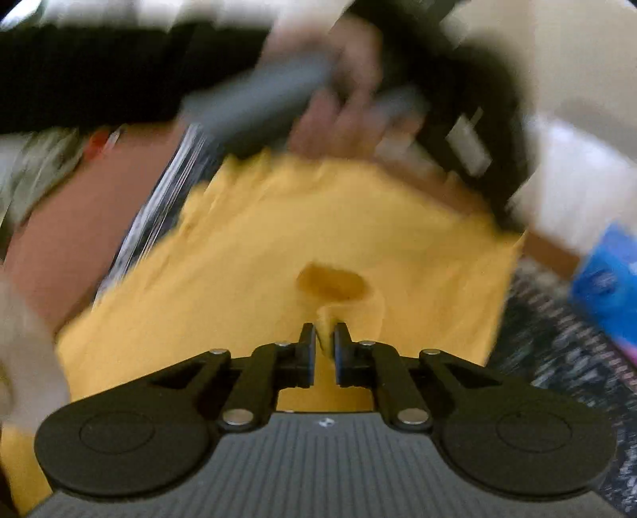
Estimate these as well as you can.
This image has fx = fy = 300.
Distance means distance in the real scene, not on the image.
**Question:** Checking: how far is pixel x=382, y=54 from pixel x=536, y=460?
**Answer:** 16.7 cm.

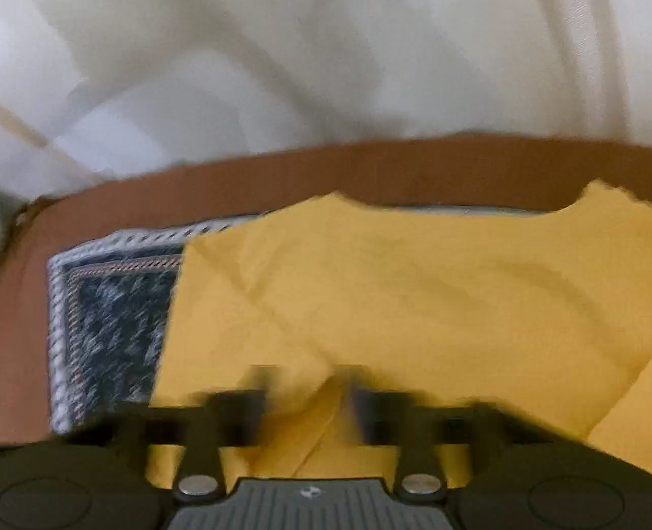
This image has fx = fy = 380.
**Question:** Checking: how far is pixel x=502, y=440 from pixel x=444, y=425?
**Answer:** 1.7 cm.

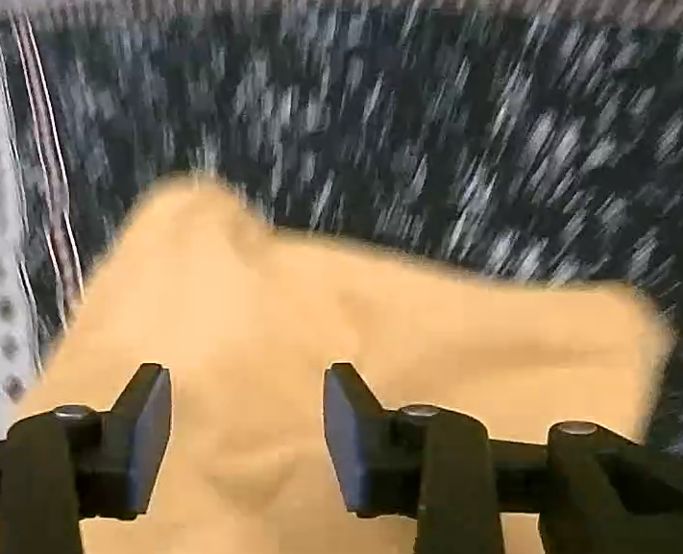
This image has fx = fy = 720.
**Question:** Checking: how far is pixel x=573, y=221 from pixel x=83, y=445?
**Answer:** 19.7 cm.

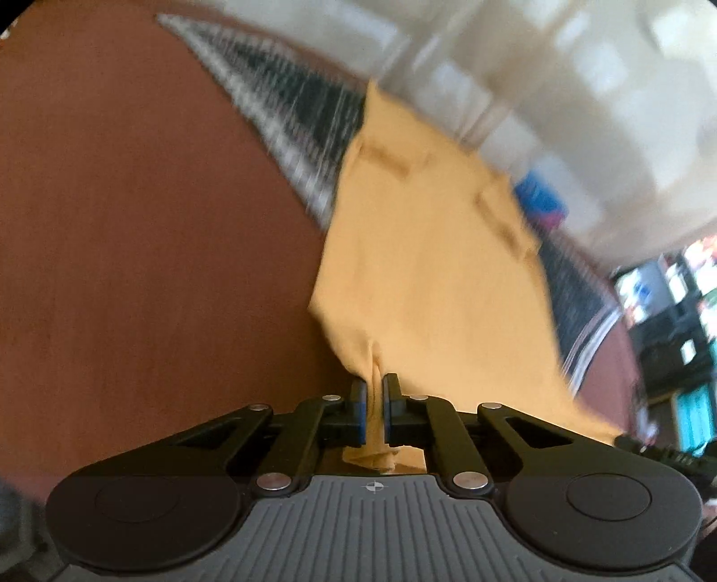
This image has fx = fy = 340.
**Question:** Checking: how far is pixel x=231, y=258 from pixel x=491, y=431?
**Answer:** 20.4 cm.

